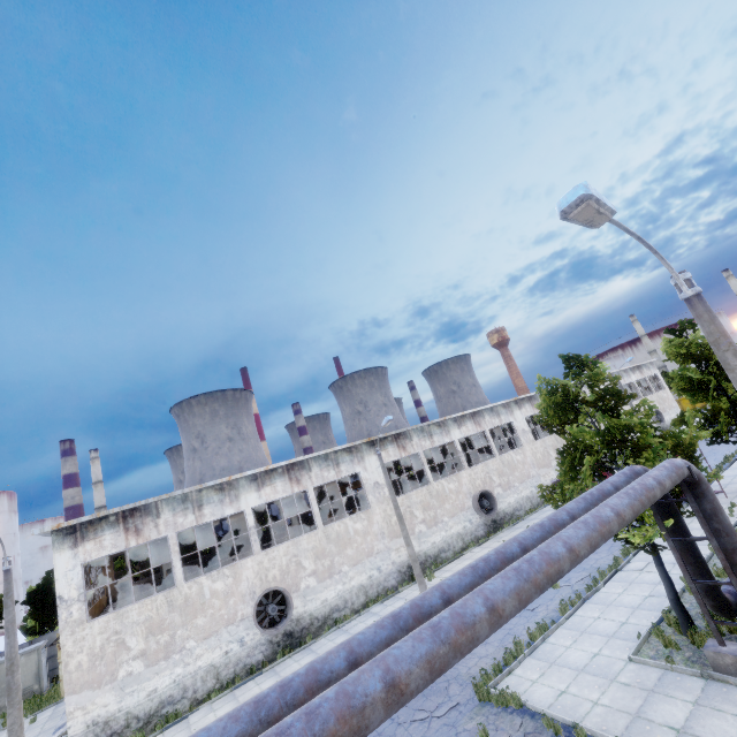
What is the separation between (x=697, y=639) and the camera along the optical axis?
1069cm

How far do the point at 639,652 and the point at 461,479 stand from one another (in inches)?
761

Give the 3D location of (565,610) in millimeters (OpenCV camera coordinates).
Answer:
(7851, 9636, 14648)

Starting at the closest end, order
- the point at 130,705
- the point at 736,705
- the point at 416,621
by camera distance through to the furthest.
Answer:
the point at 416,621 < the point at 736,705 < the point at 130,705

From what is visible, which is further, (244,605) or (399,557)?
(399,557)

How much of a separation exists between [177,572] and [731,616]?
22387 mm

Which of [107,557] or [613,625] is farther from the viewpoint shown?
[107,557]

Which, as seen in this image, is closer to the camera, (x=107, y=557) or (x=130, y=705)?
(x=130, y=705)

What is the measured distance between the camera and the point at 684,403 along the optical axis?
65.8 metres

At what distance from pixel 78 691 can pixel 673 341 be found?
1382 inches

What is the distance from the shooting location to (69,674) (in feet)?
53.2

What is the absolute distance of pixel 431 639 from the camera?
16.1ft

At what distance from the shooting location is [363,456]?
27.2m

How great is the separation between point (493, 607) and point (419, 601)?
1.27 meters

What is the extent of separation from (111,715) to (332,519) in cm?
2447

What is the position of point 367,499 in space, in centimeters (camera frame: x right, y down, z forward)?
(-4, 927, 2614)

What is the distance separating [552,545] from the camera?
6.66 meters

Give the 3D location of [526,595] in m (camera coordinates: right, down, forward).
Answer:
(2.49, 3.58, 5.79)

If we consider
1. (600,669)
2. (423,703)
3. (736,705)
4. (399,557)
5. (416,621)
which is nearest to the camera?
(416,621)

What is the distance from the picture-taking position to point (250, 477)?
2294 cm

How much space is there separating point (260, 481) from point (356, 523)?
7075mm

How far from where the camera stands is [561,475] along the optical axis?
13.0m

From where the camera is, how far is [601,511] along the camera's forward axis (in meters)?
7.64
